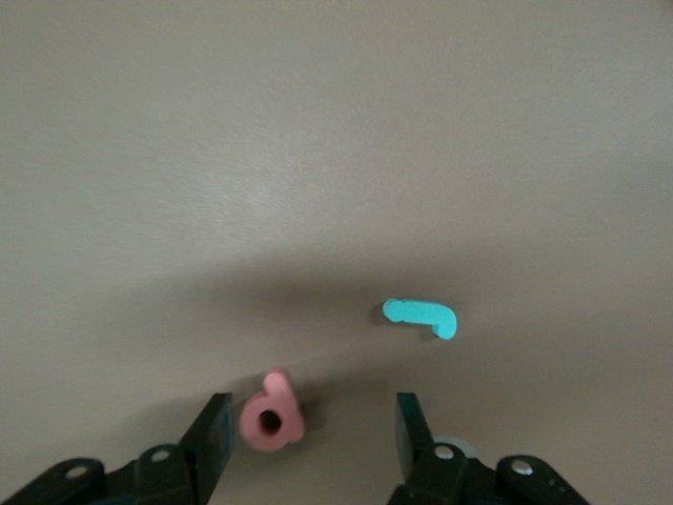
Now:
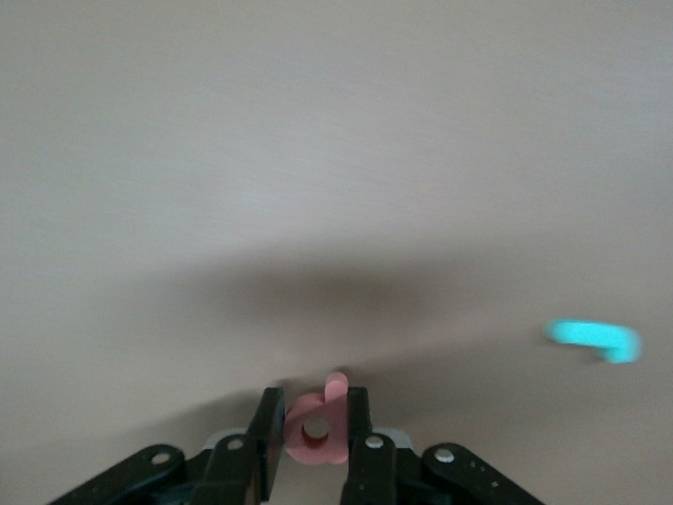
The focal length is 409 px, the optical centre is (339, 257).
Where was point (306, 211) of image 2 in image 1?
[139, 200]
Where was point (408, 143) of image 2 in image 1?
[238, 134]
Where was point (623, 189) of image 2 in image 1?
[448, 176]
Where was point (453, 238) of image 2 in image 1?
[286, 224]
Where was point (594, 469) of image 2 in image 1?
hidden
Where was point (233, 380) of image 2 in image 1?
[72, 365]
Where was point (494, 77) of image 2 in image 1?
[321, 71]
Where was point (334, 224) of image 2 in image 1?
[168, 212]
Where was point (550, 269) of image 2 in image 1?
[382, 253]
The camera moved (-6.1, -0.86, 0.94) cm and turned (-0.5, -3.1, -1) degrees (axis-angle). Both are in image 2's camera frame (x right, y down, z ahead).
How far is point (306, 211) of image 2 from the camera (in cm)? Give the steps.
Same point in image 1: (139, 200)
Lens distortion: small
Corrected for the turn = (139, 200) rotated by (0.5, 3.1, 1) degrees = (167, 195)
Parallax in x = 167 − 306 = -139 px
Pixels from centre = 167 − 339 = -172 px
Depth = (focal length × move right − pixels from centre × move ahead) ÷ parallax = (409 × (-6.1) − (-172) × 0.94) ÷ (-139) = (-2494.9 − (-161.68)) ÷ (-139) = -2333.22 ÷ (-139) = 16.8 cm
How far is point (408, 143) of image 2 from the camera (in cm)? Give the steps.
Same point in image 1: (238, 134)
Lens distortion: small
Corrected for the turn = (238, 134) rotated by (0.5, 3.1, 1) degrees = (263, 130)
Parallax in x = 263 − 408 = -145 px
Pixels from centre = 263 − 339 = -76 px
Depth = (focal length × move right − pixels from centre × move ahead) ÷ parallax = (409 × (-6.1) − (-76) × 0.94) ÷ (-145) = (-2494.9 − (-71.44)) ÷ (-145) = -2423.46 ÷ (-145) = 16.7 cm
